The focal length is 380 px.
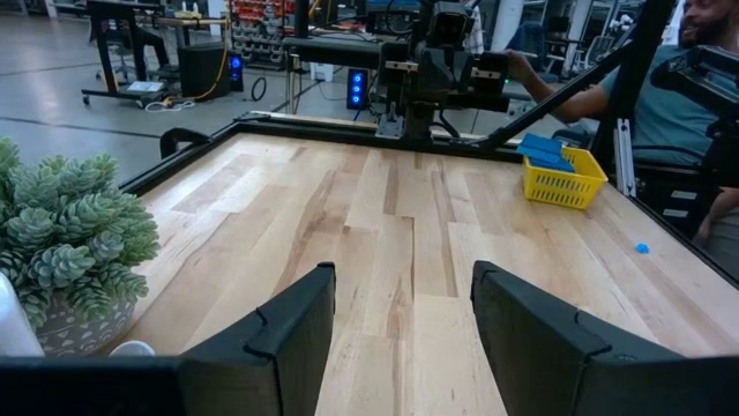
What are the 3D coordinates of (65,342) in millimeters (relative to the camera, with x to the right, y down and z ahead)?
(-202, 86, 242)

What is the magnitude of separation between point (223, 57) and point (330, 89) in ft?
4.577

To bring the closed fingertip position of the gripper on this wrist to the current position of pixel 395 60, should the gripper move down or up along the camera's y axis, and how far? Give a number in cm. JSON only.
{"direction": "up", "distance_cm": 24.2}

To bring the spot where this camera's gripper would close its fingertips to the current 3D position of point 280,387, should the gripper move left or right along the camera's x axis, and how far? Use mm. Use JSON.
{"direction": "left", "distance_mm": 25}

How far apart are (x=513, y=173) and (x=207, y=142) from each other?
548 mm

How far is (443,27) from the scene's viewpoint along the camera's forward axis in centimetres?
53.3

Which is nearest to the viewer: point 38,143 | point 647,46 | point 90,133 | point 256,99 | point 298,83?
point 647,46

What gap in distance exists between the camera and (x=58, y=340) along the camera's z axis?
23.7 centimetres

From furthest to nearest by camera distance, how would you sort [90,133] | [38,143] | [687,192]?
[90,133] > [38,143] > [687,192]

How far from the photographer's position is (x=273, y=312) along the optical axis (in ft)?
0.240

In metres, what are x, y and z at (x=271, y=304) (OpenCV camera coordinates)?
(-0.021, 0.019, 0.077)

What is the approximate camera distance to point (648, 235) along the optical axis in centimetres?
51.4

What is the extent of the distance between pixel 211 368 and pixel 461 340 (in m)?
0.304

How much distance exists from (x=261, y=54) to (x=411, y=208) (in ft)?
19.269

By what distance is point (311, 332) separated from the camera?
0.077 metres

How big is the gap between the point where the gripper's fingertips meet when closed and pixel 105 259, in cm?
20.8

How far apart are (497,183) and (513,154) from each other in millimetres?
132

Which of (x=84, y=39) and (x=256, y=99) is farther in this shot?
(x=84, y=39)

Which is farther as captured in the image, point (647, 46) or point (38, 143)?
point (38, 143)

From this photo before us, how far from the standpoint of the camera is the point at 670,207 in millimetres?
737

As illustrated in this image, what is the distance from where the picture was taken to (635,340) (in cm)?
6.3

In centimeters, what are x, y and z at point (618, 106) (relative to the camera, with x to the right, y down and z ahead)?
(45.1, -19.2, 68.0)

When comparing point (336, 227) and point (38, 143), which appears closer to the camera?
point (336, 227)

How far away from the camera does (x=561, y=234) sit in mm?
497

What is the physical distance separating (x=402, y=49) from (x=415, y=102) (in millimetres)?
179

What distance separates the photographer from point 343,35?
1.294 metres

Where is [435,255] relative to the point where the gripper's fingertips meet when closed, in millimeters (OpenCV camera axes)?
(62, 31, 317)
